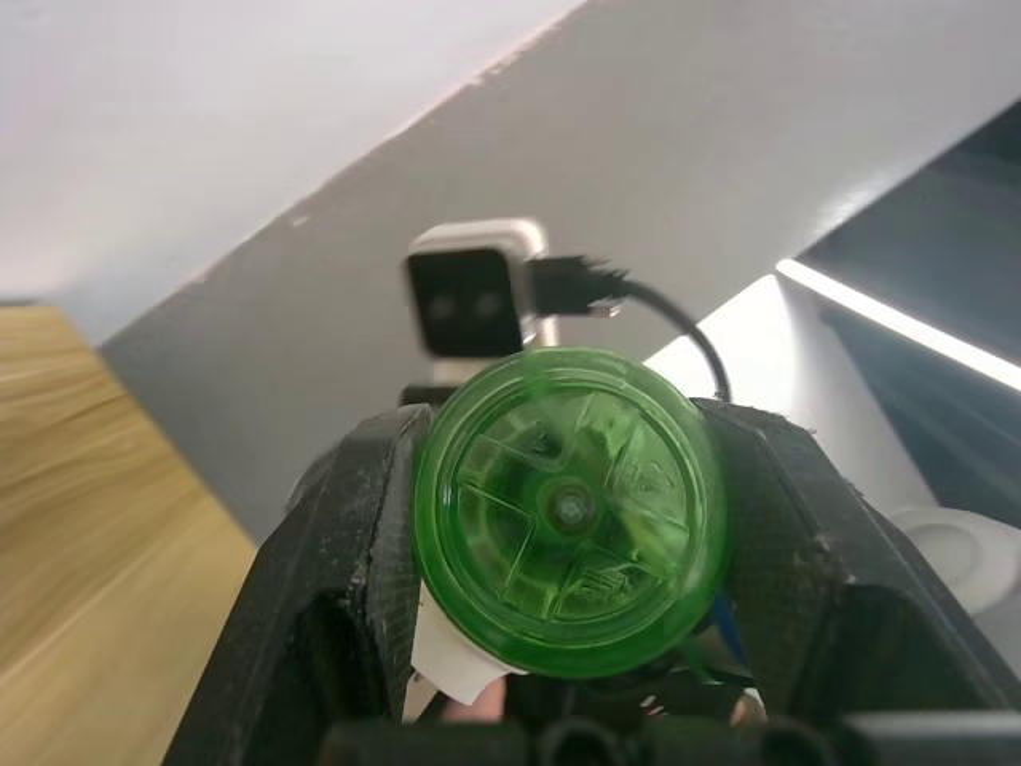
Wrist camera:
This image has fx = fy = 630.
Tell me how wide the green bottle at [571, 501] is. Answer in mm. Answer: 41 mm
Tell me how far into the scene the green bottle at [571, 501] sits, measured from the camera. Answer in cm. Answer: 8.4 cm
